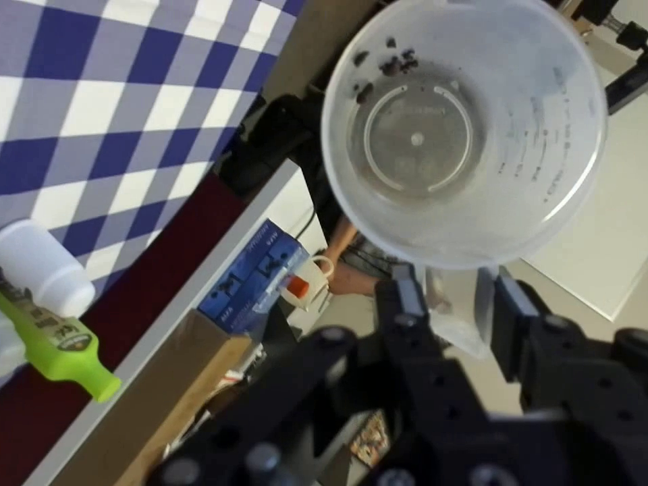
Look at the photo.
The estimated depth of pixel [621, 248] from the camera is 109 in.
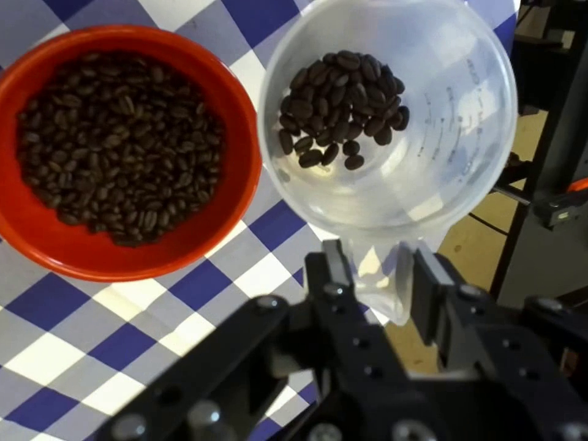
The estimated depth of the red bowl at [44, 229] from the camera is 11 in.
